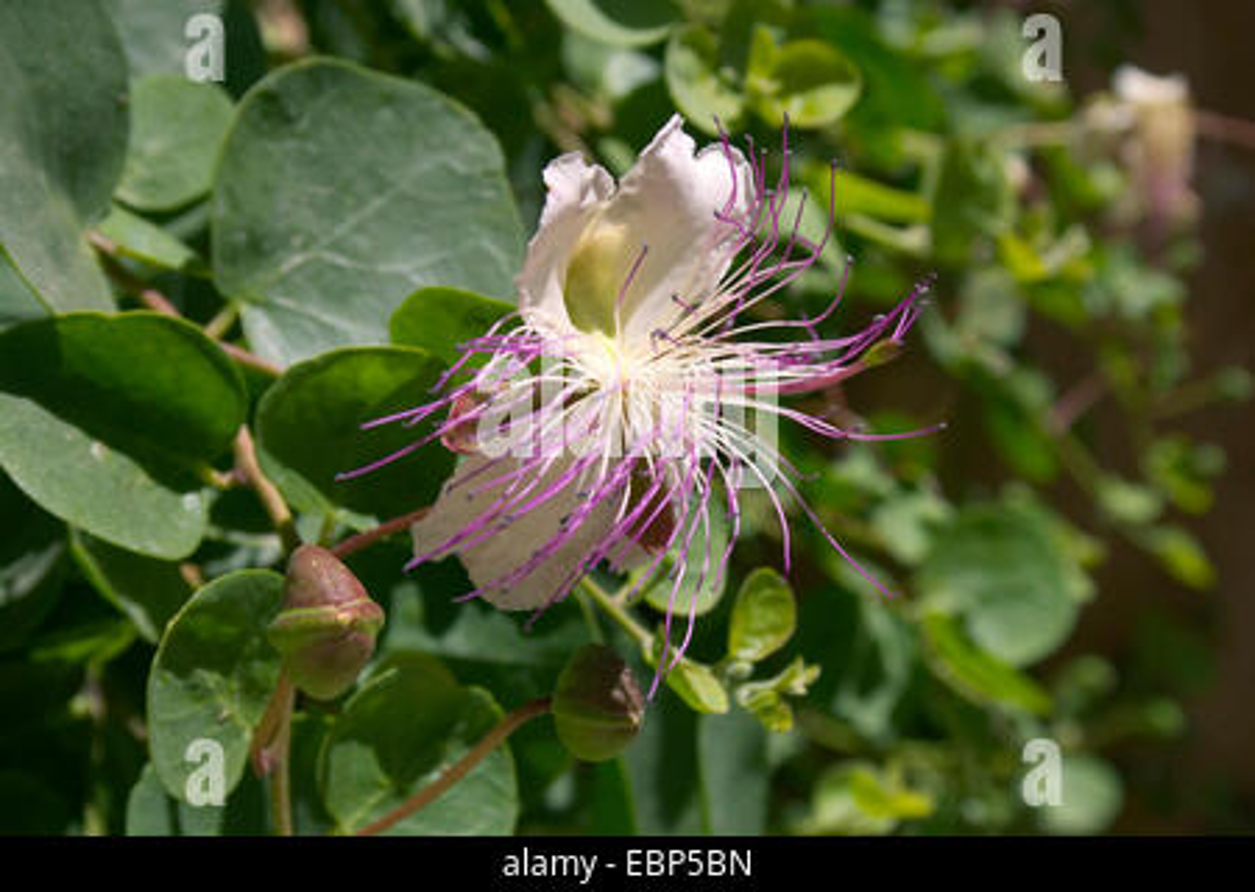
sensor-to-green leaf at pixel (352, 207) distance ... 0.215 m
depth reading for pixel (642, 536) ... 0.192 m
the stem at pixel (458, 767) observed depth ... 0.202 m
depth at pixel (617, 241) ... 0.189 m
